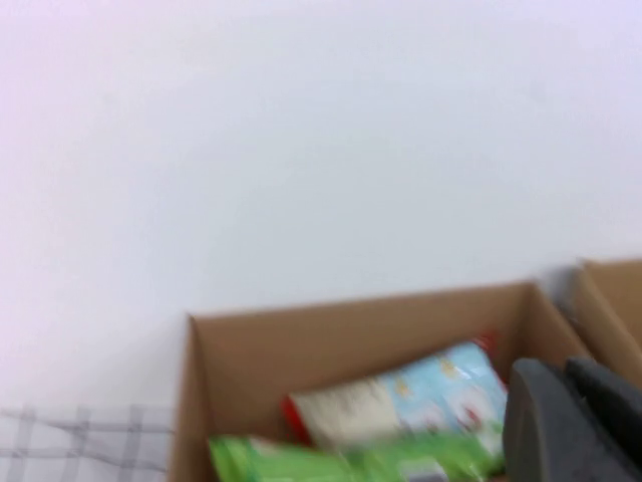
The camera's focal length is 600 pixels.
[request] Work out how far the light blue bag located at x=441, y=397 is from the camera's viewpoint.
[reply] 19.3 in.
[request] Work out how far the spot at pixel x=614, y=184 is from the camera's viewpoint.
[reply] 19.8 in.
[request] Work out how far the spot at pixel x=338, y=425 is from the camera's viewpoint.
[reply] 20.2 in.
[request] Work out how far the spot at pixel x=384, y=203 is from the camera's viewpoint.
[reply] 19.5 in.
[request] Work out how far the spot at pixel x=105, y=123 is from the camera's viewpoint.
[reply] 16.9 in.
[request] Work out how far the spot at pixel x=298, y=380 is from the camera's viewpoint.
[reply] 22.5 in.
